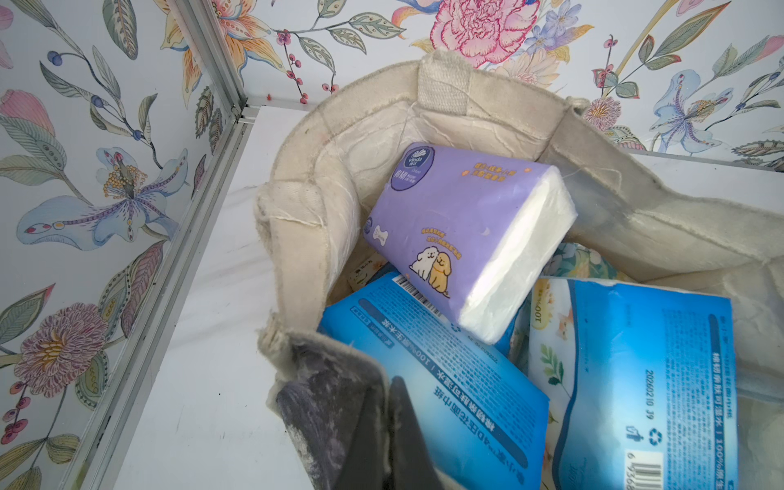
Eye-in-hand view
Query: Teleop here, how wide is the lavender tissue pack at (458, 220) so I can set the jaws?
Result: 124 millimetres
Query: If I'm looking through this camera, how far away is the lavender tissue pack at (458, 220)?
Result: 173 millimetres
